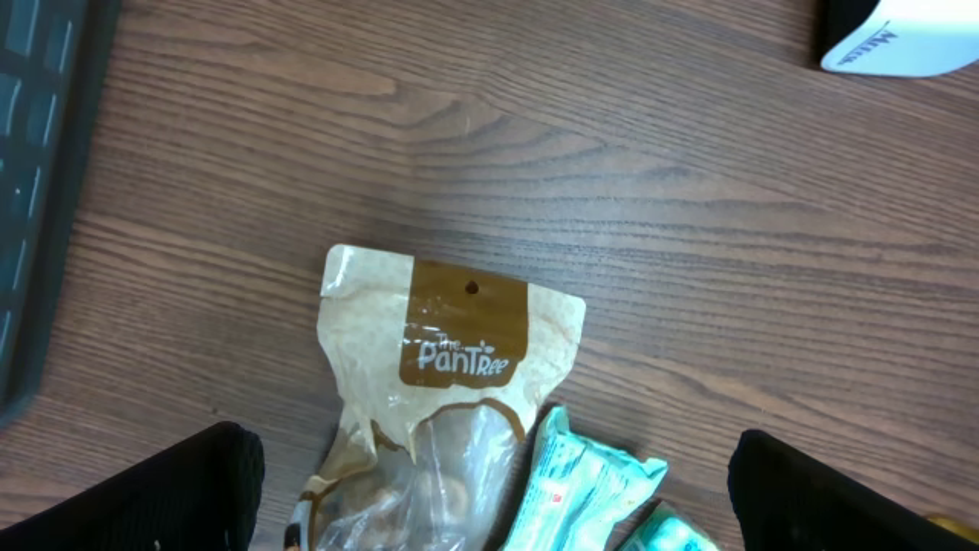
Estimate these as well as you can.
the pantree pouch at (x=450, y=339) from gripper fingertips = 16.0 centimeters.
the teal wrapper at (x=589, y=484) left or right of hand = Right.
wrist frame vert delta from the gripper's centerline to the teal wrapper at (x=589, y=484) = Down 15.4 centimeters.
jaw tips to the teal wrapper at (x=589, y=484) forward along the gripper's axis = 12.8 centimeters.
